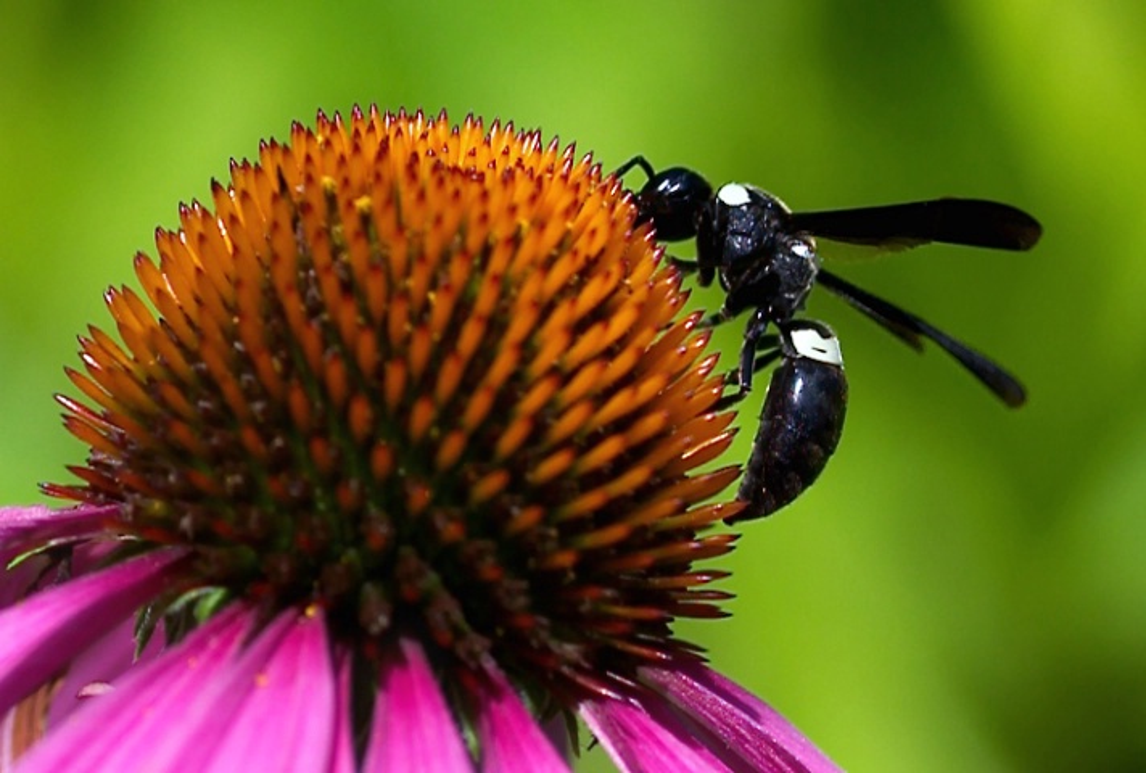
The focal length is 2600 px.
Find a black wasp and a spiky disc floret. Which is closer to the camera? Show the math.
Black wasp: pixel (784, 285), depth ~ 12.2 cm
Spiky disc floret: pixel (417, 400), depth ~ 9.8 cm
Compare the depths: 9.8 < 12.2
Closer to the camera: spiky disc floret
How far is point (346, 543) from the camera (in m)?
0.095
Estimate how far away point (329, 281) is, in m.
0.099
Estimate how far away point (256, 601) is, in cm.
9.4
